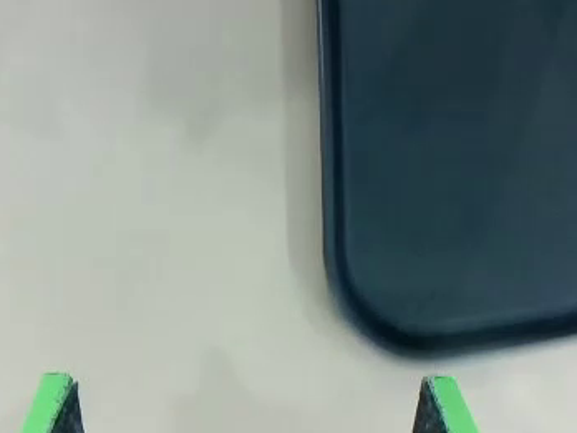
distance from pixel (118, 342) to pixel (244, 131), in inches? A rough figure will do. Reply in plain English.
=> The straight-line distance between pixel (118, 342) and pixel (244, 131) is 4 inches.
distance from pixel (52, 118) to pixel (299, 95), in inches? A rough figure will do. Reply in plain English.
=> The straight-line distance between pixel (52, 118) and pixel (299, 95) is 4 inches.
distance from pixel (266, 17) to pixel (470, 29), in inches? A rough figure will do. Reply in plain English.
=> The straight-line distance between pixel (266, 17) and pixel (470, 29) is 4 inches.
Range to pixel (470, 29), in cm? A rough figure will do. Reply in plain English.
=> The range from the camera to pixel (470, 29) is 28 centimeters.
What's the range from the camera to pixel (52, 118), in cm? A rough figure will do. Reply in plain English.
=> Seen from the camera, pixel (52, 118) lies at a depth of 24 centimeters.
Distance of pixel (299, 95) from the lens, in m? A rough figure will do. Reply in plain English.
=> Pixel (299, 95) is at a depth of 0.27 meters.
